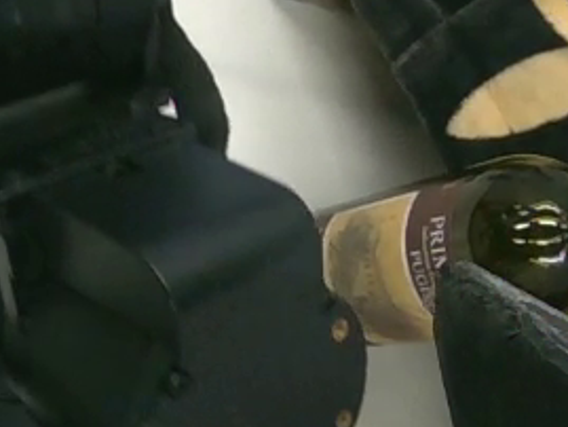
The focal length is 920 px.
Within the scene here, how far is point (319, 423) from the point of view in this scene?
0.180 meters

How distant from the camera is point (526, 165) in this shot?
37.9 centimetres

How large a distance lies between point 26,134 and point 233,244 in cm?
6.6

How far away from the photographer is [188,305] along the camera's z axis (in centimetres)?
15.0

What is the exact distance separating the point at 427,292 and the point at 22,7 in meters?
0.248

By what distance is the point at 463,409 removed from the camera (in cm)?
13.8

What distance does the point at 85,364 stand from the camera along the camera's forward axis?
6.55 inches

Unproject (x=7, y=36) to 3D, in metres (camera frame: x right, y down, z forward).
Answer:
(-0.058, -0.037, 0.185)

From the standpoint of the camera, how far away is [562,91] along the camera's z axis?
18.25 inches

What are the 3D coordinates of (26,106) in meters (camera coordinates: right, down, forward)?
(-0.058, -0.024, 0.198)

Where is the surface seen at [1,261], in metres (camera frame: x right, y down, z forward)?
(-0.057, 0.010, 0.180)

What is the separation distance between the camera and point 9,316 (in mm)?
184

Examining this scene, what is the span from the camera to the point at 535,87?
472 mm

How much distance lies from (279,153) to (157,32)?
33.7 centimetres

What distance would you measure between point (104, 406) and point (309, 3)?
460mm

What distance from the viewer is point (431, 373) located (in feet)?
1.921

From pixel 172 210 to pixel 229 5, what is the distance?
0.405m

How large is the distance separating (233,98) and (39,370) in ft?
1.231
